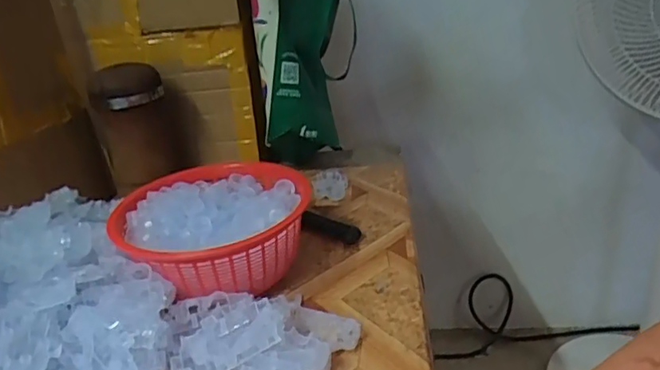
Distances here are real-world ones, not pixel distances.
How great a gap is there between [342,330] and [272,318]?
6.1cm

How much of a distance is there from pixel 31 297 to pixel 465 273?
1.212 meters

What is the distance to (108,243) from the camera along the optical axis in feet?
1.626

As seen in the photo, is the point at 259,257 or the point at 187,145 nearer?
the point at 259,257

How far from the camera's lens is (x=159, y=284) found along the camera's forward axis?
46.2cm

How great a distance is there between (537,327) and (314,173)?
101.5cm

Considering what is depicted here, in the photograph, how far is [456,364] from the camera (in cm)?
146.4

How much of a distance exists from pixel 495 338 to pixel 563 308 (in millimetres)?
198

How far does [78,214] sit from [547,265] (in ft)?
3.925

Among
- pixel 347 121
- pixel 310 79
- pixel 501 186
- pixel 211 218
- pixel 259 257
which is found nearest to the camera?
pixel 259 257

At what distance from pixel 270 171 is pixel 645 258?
4.011 ft

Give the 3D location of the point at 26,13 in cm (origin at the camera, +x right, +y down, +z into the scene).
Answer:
(-40.5, -22.8, 73.1)

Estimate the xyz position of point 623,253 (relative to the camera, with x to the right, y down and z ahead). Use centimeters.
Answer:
(76.4, 17.8, 142.5)

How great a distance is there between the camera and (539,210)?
1409 mm

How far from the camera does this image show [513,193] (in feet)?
4.523

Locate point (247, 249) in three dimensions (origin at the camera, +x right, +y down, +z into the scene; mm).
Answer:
(-70, 54, 462)

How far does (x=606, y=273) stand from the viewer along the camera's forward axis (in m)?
1.433

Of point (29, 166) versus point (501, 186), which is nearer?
point (29, 166)

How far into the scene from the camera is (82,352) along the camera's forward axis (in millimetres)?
383

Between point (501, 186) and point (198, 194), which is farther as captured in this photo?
point (501, 186)

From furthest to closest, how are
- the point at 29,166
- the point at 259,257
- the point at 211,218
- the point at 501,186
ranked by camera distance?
the point at 501,186
the point at 29,166
the point at 211,218
the point at 259,257

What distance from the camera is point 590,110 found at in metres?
1.350

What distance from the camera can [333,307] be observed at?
492mm
